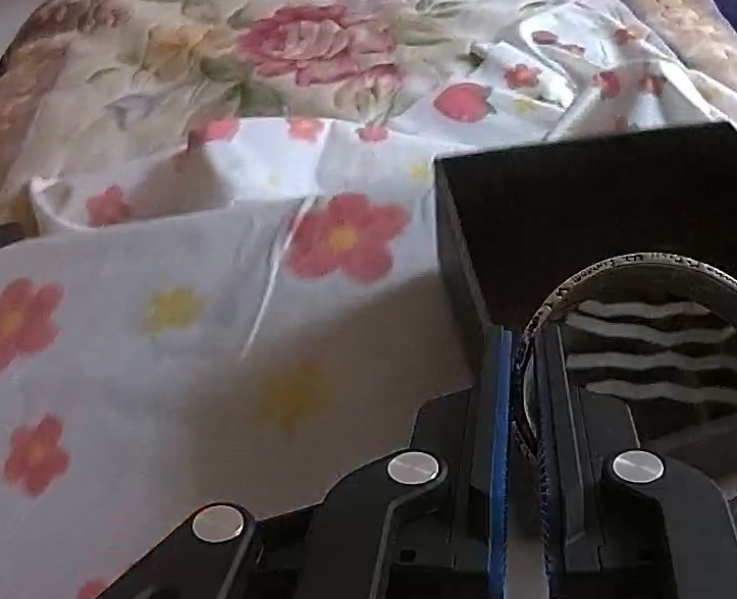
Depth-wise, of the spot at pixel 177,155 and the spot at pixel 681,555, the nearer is the spot at pixel 681,555.
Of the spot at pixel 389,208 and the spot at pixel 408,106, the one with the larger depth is the spot at pixel 408,106.
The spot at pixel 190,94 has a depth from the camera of 85.7 centimetres.
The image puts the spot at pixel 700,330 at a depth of 18.9 centimetres.
